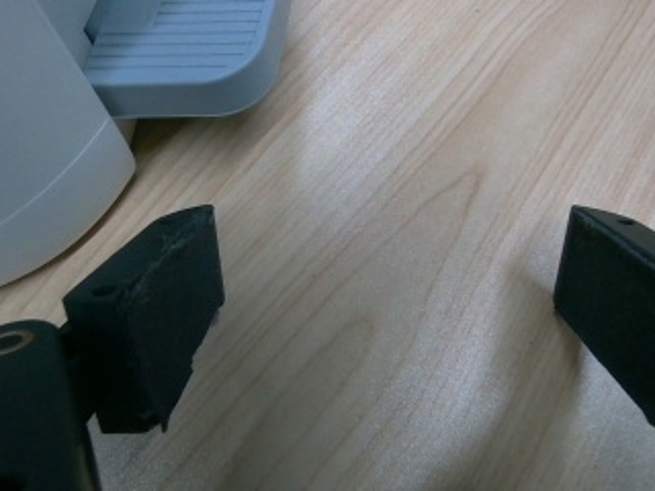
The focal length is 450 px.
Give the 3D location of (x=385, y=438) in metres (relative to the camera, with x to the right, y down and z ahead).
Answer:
(0.012, 0.040, 0.090)

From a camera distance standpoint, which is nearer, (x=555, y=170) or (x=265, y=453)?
(x=265, y=453)

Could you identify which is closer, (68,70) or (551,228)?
(68,70)

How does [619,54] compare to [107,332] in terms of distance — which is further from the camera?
[619,54]

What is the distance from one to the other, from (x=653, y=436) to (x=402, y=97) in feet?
0.337

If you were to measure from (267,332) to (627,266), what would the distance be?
0.072 m

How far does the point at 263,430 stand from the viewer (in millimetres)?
93

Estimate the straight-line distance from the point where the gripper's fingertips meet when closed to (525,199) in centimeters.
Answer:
3.6

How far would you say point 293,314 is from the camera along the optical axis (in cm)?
10.3

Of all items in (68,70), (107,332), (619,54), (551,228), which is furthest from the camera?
(619,54)

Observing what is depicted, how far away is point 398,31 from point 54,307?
0.401 ft

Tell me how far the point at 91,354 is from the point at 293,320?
4.5 cm

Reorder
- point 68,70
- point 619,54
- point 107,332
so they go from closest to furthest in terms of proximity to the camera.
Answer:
point 107,332, point 68,70, point 619,54

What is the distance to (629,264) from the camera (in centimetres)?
6.8

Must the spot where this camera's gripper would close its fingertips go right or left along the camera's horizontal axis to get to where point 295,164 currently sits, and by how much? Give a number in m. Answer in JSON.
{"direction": "left", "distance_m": 0.026}

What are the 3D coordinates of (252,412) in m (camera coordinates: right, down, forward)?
(-0.015, 0.035, 0.094)

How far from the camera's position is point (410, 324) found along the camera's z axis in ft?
0.327

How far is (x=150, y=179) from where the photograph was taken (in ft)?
0.395

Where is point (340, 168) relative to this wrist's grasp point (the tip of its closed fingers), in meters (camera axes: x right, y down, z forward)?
(-0.015, -0.022, 0.008)

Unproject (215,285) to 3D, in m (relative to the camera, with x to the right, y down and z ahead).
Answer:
(-0.023, 0.008, 0.095)

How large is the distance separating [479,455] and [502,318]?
30 mm

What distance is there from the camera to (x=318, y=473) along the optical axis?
8.9 cm

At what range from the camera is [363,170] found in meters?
0.118

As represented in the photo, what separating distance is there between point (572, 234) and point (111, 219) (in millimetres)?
107

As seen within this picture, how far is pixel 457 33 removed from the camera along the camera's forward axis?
0.137 m

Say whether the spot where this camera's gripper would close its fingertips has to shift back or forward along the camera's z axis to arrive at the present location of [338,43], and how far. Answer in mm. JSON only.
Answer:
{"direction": "forward", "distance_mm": 27}

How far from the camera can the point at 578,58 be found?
13.0 centimetres
